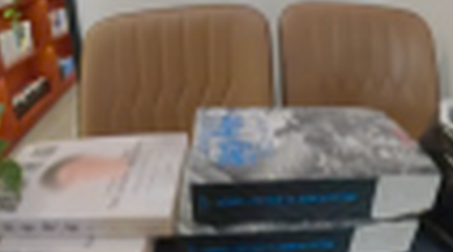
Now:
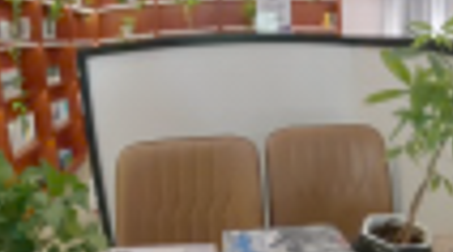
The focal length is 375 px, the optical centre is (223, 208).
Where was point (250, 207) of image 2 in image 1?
[256, 96]
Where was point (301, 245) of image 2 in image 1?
[332, 136]
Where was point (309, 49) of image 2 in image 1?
out of view
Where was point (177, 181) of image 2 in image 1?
[158, 61]
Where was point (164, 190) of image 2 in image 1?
[141, 73]
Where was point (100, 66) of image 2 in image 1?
out of view
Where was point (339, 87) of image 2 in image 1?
out of view
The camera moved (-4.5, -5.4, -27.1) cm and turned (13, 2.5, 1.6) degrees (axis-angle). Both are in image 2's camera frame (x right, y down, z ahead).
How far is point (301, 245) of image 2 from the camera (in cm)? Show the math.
Match in image 1: (332, 136)
Lens distortion: too large to triangulate
Depth ≈ 60.6 cm
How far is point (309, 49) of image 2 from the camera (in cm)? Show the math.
Match in image 1: out of view, so can't triangulate
Depth ≈ 145.6 cm
